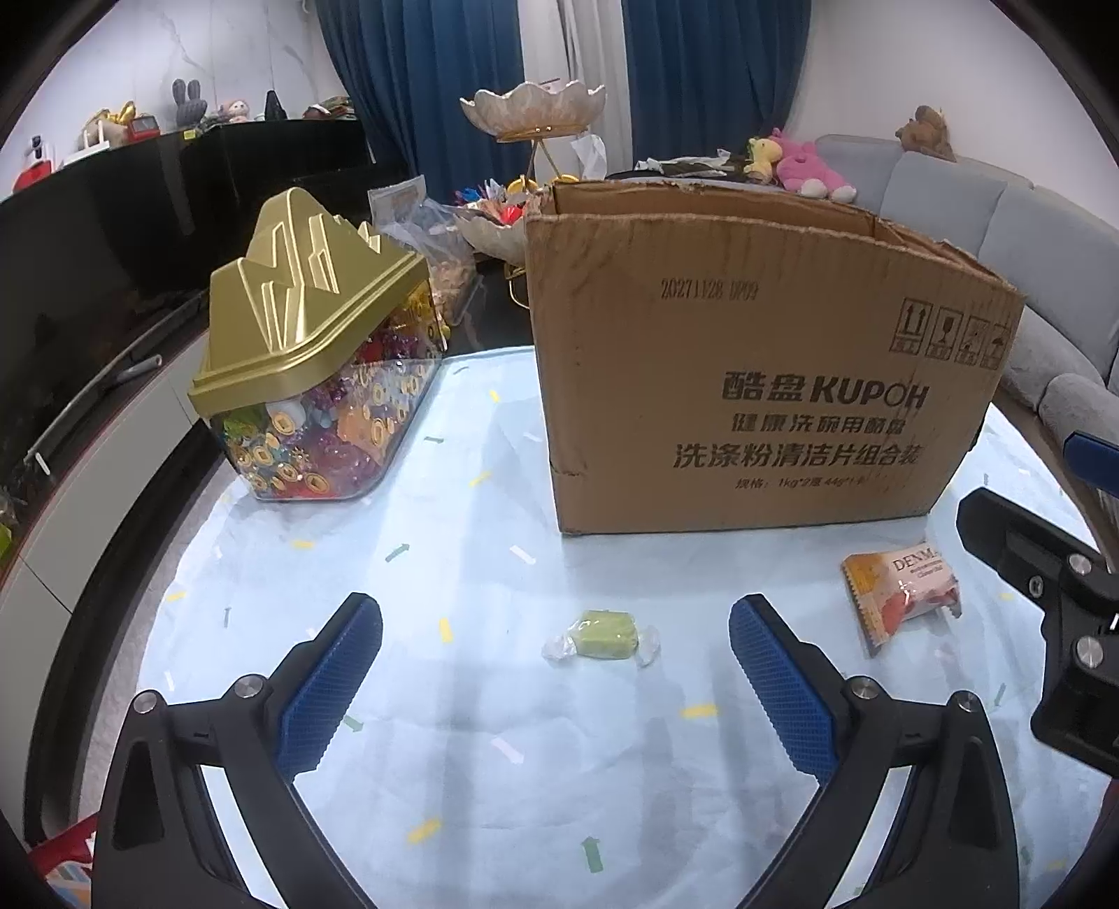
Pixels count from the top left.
Need the farther of the small green snack at x=603, y=635 and the cardboard box from the camera. -> The small green snack
Width of the small green snack at x=603, y=635 please. -> About 0.028 m
